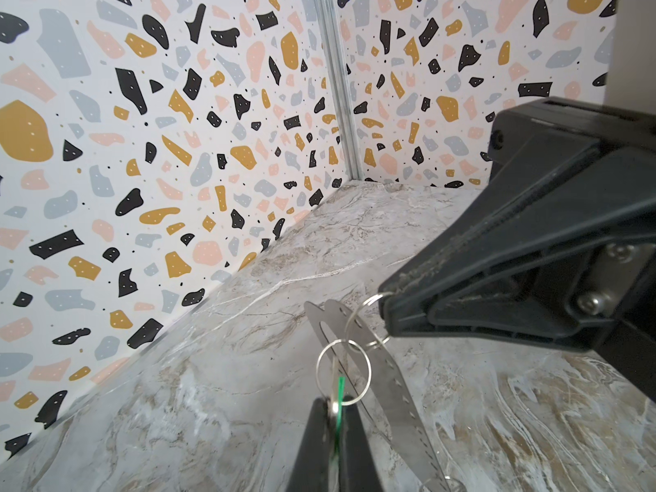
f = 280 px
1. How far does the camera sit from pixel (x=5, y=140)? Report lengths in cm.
34.9 cm
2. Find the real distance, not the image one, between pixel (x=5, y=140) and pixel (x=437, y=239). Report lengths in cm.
52.1 cm
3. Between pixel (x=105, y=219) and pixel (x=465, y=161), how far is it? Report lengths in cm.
73.6 cm
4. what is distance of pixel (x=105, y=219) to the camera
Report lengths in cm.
43.6 cm
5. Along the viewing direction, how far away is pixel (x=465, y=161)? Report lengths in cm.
67.1 cm
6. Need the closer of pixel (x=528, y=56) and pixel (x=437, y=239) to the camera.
pixel (x=437, y=239)
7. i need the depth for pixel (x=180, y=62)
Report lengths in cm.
48.4 cm
